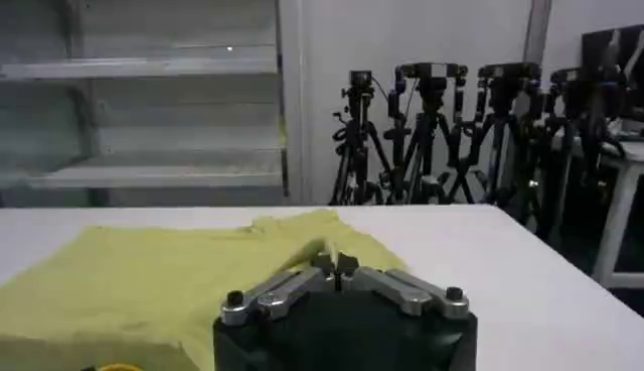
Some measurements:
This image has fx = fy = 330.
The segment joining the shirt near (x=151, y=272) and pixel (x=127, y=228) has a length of 0.19 metres.
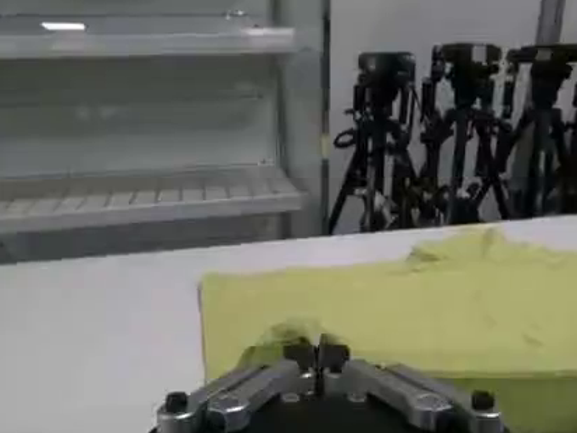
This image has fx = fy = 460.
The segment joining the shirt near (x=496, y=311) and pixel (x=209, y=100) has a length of 1.11 metres.
